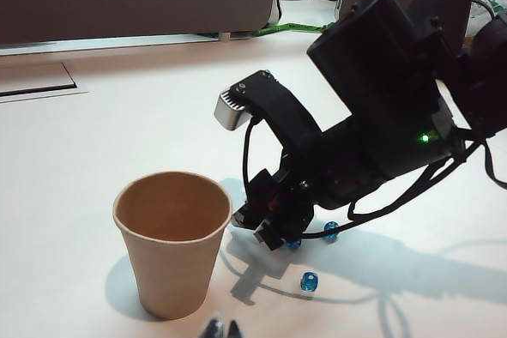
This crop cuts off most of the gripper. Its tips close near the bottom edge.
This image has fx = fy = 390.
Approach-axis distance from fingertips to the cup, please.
186 millimetres
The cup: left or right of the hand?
left
